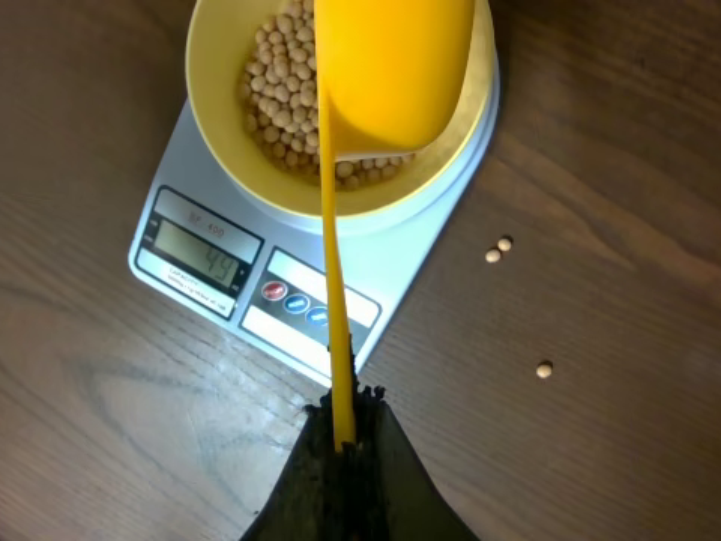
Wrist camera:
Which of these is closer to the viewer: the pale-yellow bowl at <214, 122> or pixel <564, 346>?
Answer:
The pale-yellow bowl at <214, 122>
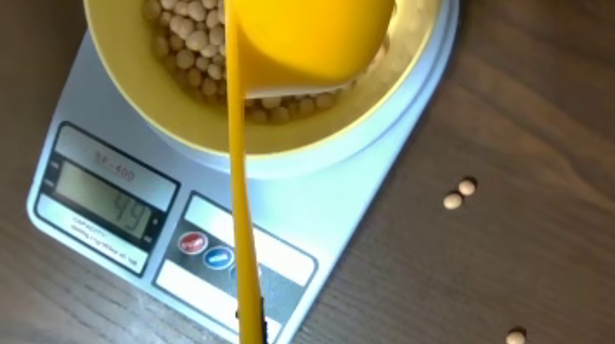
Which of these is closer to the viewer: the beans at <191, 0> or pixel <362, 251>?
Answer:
The beans at <191, 0>
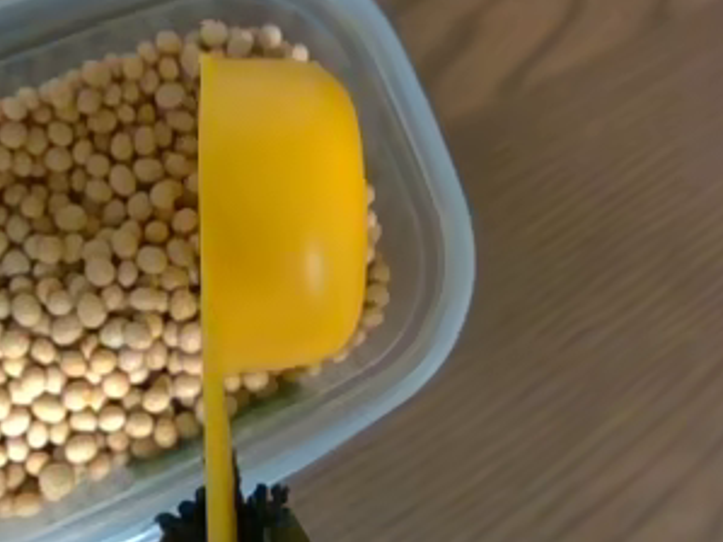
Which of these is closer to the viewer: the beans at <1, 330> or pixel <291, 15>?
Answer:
The beans at <1, 330>
